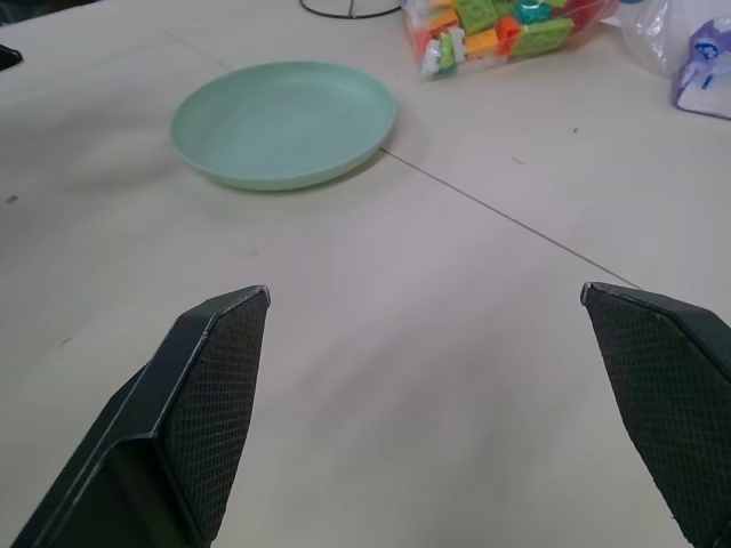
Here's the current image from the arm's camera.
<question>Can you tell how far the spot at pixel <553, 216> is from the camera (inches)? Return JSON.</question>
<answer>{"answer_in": 13.0}</answer>
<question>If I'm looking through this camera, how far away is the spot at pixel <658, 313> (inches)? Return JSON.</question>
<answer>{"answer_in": 3.0}</answer>
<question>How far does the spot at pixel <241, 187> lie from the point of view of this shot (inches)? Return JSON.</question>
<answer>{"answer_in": 13.6}</answer>
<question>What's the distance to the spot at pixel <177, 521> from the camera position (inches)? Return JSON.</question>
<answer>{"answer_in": 2.5}</answer>
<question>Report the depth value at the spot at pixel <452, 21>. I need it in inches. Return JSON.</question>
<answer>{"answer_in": 17.7}</answer>
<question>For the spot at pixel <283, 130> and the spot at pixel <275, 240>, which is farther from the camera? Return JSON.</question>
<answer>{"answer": "spot at pixel <283, 130>"}</answer>
